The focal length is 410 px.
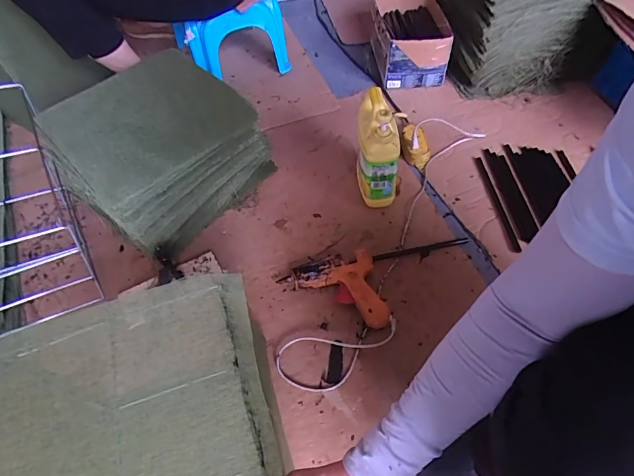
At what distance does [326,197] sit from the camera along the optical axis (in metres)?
0.929

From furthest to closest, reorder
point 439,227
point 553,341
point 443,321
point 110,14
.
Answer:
point 110,14, point 439,227, point 443,321, point 553,341

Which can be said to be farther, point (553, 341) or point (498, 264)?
point (498, 264)

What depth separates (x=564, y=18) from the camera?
0.968m

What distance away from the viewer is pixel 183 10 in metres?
0.987

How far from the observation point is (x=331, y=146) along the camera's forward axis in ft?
3.371

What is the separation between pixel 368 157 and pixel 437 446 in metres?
0.523

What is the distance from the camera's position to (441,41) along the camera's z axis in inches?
40.97

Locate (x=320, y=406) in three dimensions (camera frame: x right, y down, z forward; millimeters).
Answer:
(6, 275, 666)

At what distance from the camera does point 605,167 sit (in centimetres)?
25.8

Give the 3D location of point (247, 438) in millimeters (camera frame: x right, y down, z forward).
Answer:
(-68, 196, 400)

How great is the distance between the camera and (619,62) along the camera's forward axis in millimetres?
990

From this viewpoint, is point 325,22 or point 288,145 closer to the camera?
point 288,145

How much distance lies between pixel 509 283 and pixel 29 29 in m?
1.030

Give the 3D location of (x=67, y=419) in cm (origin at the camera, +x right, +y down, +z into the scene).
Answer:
(-25.5, 18.6, 41.7)

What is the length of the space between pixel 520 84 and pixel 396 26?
0.419 metres

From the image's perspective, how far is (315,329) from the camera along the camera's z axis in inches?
29.22

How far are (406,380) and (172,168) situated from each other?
0.560m

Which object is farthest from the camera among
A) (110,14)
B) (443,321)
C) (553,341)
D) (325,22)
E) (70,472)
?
(325,22)

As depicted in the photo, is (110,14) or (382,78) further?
(382,78)

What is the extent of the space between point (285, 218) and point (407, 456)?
23.36 inches

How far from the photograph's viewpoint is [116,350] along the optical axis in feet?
1.515

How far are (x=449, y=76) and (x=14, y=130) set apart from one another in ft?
4.024
